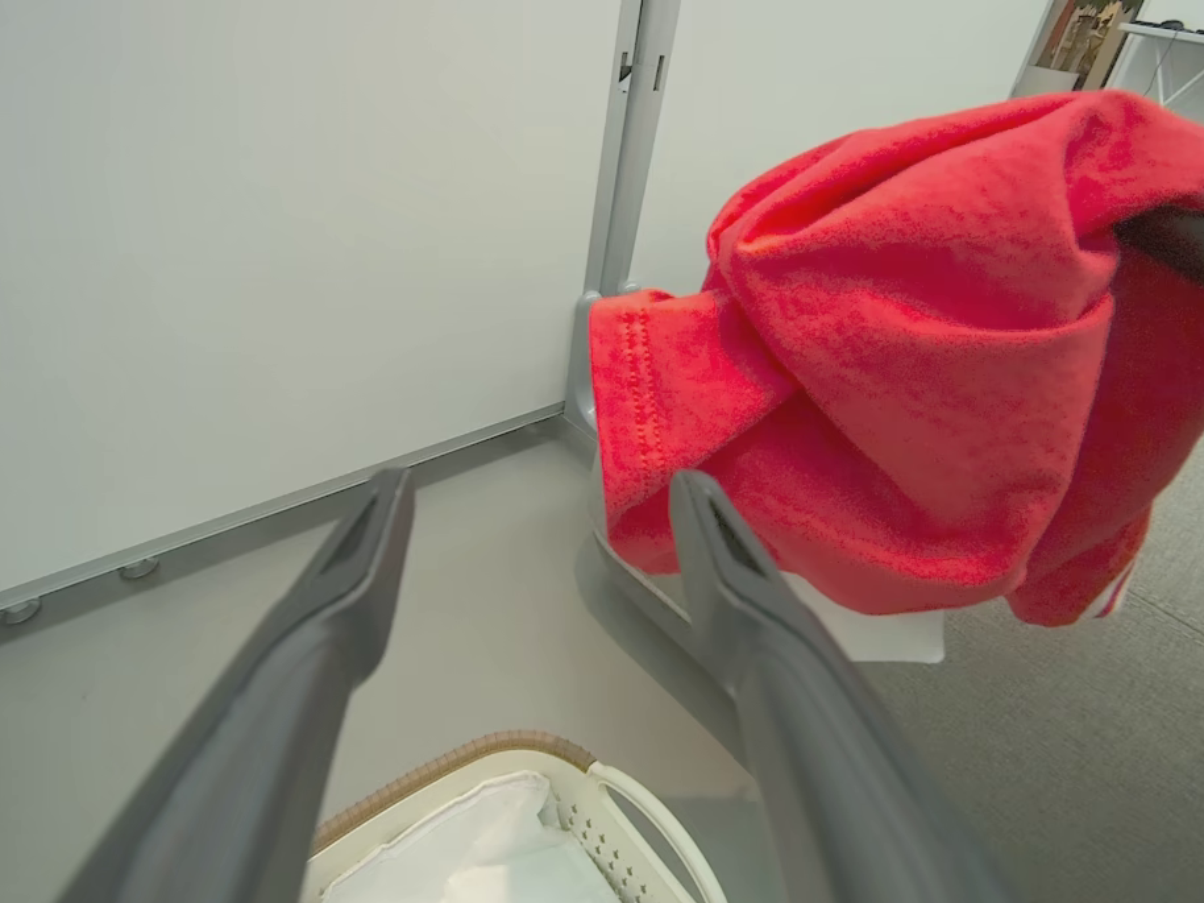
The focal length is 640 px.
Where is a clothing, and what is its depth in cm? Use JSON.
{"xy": [930, 357], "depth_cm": 15.4}
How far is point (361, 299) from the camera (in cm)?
63.4
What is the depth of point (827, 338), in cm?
16.3
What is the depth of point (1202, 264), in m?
0.141
